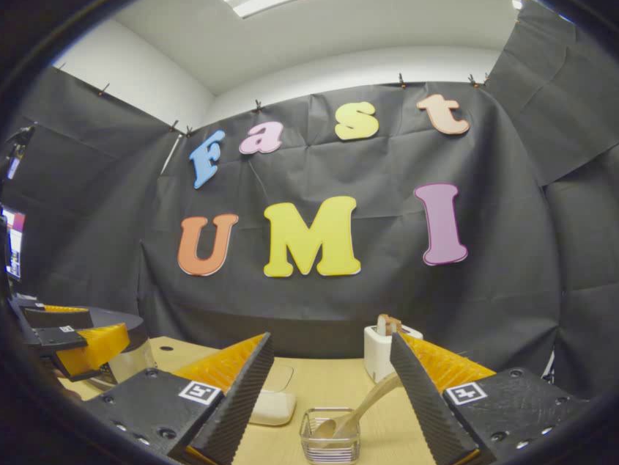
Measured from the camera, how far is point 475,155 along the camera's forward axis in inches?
27.42

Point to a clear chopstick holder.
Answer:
(330, 445)

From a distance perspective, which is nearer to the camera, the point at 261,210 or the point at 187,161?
the point at 261,210

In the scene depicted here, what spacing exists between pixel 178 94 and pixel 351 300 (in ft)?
8.700

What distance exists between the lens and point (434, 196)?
0.710 metres

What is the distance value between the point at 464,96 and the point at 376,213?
917 millimetres

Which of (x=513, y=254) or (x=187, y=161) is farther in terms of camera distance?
(x=187, y=161)

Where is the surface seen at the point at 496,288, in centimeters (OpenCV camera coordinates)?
(60.6, 21.4, 56.3)

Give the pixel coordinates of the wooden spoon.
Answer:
(360, 408)

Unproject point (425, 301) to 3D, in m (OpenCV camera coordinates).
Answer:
(0.368, 0.257, 0.658)

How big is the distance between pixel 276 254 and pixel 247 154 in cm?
59.8

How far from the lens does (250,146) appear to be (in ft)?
3.566

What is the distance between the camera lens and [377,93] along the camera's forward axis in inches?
38.80

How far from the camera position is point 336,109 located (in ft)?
3.341

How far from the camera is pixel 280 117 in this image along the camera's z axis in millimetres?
1111

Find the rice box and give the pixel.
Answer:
[272,406]

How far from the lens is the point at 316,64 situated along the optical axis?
1853 millimetres

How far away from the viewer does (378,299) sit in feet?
2.299

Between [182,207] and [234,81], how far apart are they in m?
2.150

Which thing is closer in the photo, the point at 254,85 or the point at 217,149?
the point at 217,149
